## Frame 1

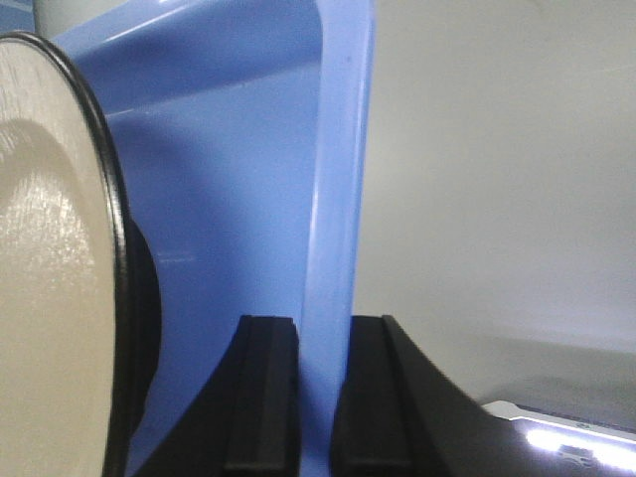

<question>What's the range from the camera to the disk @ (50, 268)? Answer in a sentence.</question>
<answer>It's about 20.9 centimetres away.</answer>
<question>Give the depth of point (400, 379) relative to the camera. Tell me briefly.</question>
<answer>Somewhere near 9.4 centimetres.</answer>
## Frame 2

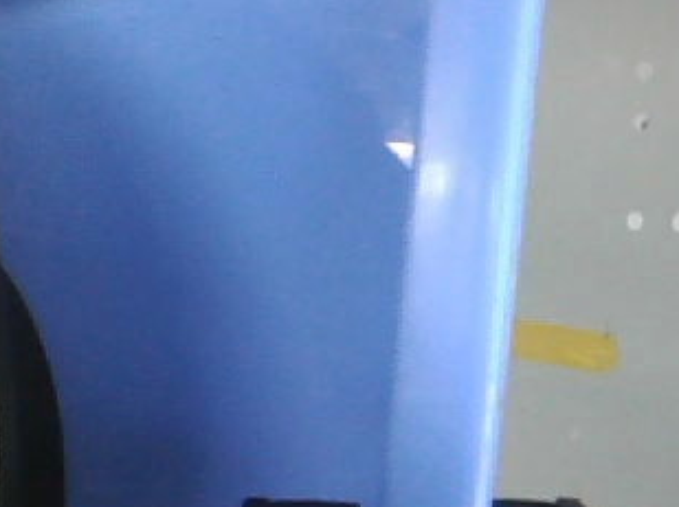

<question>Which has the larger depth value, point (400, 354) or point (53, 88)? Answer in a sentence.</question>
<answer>Point (53, 88) is deeper.</answer>
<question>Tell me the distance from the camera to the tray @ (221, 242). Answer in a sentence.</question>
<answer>It's 23.5 centimetres away.</answer>
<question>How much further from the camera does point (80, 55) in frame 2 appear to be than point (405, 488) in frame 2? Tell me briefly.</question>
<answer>About 15.3 centimetres further away.</answer>
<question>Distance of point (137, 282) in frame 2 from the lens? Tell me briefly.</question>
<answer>24.6 centimetres from the camera.</answer>
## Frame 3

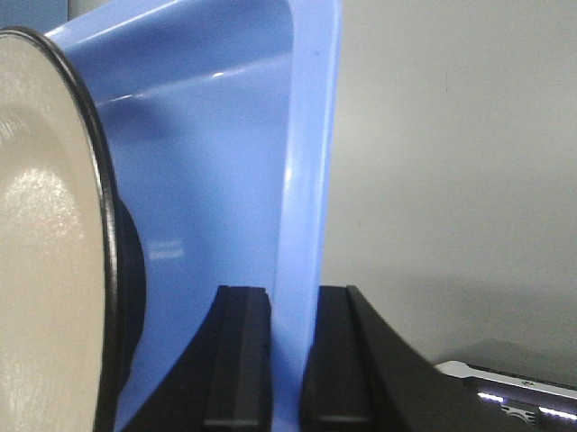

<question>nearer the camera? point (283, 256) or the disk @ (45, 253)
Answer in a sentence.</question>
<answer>Point (283, 256) is closer.</answer>
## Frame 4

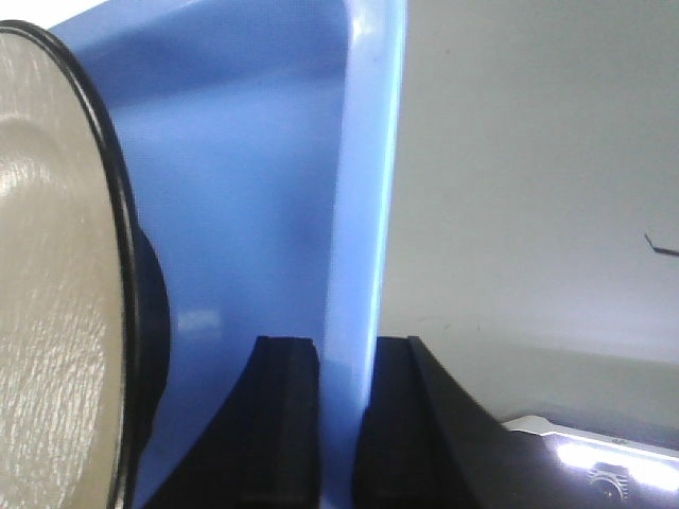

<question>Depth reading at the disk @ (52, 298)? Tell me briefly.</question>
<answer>Depth: 20.7 centimetres.</answer>
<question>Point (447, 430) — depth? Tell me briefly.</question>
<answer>7.9 centimetres or so.</answer>
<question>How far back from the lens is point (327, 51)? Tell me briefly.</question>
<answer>Depth: 18.4 centimetres.</answer>
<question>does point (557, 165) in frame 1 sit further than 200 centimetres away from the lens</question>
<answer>No</answer>
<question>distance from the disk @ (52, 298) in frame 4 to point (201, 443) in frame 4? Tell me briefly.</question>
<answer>Around 15.8 centimetres, point to point.</answer>
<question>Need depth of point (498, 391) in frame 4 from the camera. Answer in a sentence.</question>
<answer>It's 115.5 centimetres away.</answer>
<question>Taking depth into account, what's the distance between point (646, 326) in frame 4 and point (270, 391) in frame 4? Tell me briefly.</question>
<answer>About 116.1 centimetres apart.</answer>
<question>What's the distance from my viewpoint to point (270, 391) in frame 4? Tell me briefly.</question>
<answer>Somewhere near 9.3 centimetres.</answer>
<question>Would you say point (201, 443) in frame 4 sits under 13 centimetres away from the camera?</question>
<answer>Yes</answer>
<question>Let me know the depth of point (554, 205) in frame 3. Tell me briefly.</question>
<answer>Roughly 100.7 centimetres from the viewpoint.</answer>
